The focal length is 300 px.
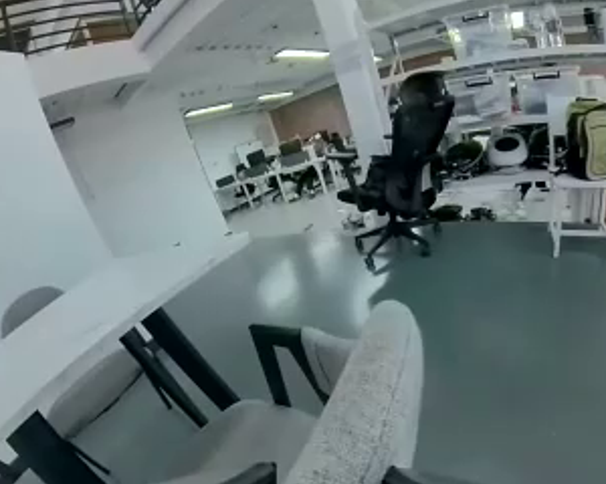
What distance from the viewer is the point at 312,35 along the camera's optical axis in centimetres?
478.2

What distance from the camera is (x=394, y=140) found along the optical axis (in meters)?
1.60

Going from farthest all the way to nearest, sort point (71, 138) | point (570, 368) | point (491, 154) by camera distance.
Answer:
point (71, 138) → point (491, 154) → point (570, 368)

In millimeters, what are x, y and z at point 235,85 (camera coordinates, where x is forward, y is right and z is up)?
(6113, -1361, 3184)

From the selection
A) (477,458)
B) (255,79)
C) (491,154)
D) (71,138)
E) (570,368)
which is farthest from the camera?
(255,79)

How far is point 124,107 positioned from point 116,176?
1127 millimetres

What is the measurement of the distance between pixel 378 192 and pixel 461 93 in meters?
0.93

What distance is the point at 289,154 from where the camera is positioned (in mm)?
6428

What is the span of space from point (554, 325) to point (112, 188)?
17.464ft

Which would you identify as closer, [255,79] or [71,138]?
[71,138]

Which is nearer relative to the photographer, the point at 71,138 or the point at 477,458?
the point at 477,458

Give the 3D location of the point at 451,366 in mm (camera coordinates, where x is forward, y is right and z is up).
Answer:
(1020, 573, -458)

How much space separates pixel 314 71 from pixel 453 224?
5268mm

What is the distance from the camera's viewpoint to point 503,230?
1.94m

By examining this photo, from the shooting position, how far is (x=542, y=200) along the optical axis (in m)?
2.23

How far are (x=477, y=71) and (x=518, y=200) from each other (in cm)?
115.4

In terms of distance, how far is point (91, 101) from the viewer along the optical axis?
13.449 feet

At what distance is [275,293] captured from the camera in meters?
2.18

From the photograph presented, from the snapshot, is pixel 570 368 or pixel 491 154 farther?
pixel 491 154

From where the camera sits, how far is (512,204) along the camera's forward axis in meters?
2.35

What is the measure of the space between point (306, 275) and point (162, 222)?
11.716 ft

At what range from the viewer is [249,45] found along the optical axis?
4.51 meters

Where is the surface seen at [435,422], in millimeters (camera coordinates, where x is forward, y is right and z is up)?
(815, 432, -572)
